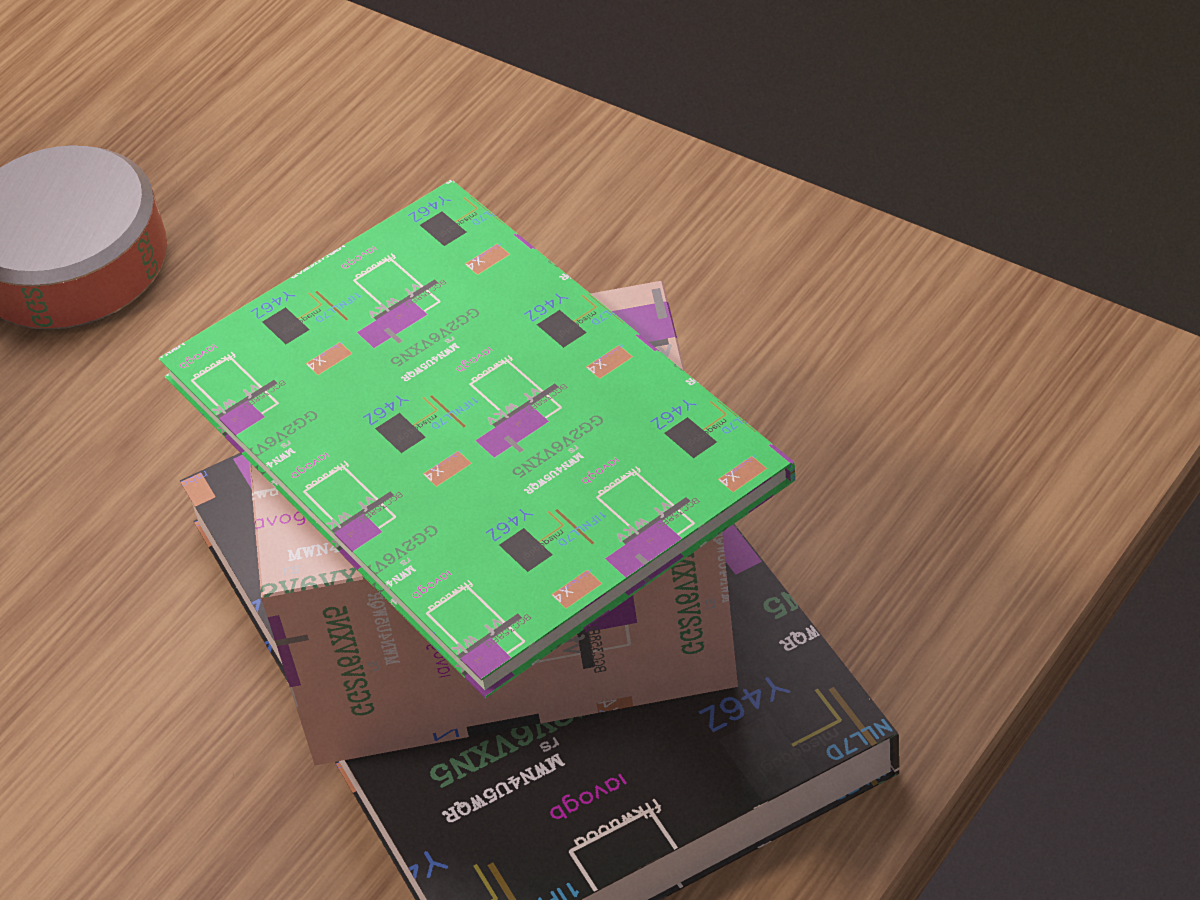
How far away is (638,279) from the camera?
109.8cm

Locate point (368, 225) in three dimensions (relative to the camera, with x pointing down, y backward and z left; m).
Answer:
(-0.098, -1.137, 0.101)

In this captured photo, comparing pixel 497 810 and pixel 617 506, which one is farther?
pixel 497 810

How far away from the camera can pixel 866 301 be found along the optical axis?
1.08 m

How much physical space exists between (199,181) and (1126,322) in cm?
41.3

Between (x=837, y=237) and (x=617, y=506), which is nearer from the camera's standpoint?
(x=617, y=506)

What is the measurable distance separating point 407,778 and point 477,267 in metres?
0.18

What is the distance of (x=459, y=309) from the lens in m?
0.91

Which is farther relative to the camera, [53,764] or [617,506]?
[53,764]

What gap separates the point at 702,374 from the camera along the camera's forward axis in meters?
1.06

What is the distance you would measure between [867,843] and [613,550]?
0.513 ft

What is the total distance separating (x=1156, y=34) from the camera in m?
2.07

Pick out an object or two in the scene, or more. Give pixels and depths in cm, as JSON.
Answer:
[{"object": "book", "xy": [475, 432], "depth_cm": 87.0}]

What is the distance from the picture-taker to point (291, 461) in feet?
2.85

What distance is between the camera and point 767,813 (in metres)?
0.90

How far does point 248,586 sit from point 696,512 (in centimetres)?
21.5

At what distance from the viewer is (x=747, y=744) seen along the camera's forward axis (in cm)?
90.7

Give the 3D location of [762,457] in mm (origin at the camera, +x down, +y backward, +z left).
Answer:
(2, -850, -53)
